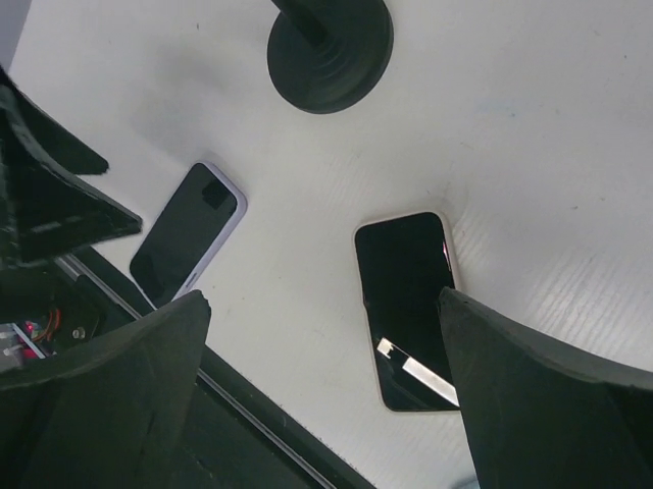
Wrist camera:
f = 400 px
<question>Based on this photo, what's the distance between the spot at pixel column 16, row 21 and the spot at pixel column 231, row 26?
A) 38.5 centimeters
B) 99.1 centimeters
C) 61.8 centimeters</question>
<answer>A) 38.5 centimeters</answer>
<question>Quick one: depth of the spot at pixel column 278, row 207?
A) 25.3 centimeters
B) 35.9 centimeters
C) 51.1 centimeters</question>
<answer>B) 35.9 centimeters</answer>
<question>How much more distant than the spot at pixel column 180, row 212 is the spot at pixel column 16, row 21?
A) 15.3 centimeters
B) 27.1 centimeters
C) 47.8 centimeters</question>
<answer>A) 15.3 centimeters</answer>
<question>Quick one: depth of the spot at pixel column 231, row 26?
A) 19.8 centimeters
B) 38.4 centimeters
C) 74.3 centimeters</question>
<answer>B) 38.4 centimeters</answer>
